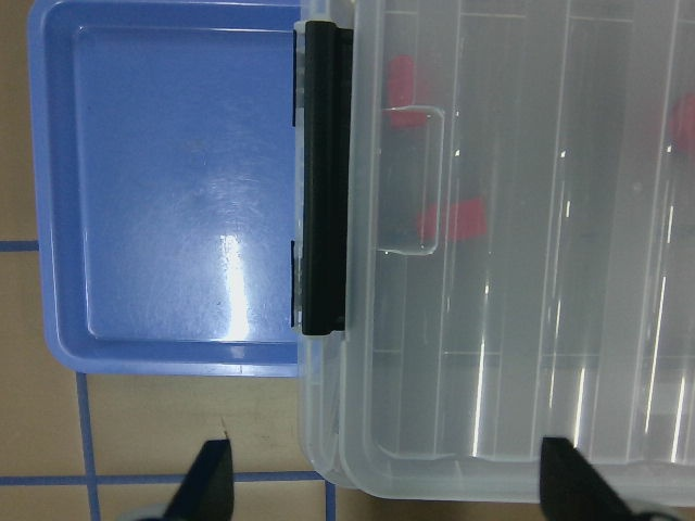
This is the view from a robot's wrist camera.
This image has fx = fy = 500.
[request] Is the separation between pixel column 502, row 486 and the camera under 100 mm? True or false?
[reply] False.
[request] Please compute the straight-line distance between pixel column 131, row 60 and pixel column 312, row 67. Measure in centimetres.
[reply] Best guess: 24 cm.
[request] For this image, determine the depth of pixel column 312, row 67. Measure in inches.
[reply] The camera is 11 in from pixel column 312, row 67.
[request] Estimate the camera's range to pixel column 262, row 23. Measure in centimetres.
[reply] 43 cm from the camera.
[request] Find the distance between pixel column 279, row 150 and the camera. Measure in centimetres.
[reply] That's 45 cm.
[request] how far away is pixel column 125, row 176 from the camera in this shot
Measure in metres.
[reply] That's 0.45 m.
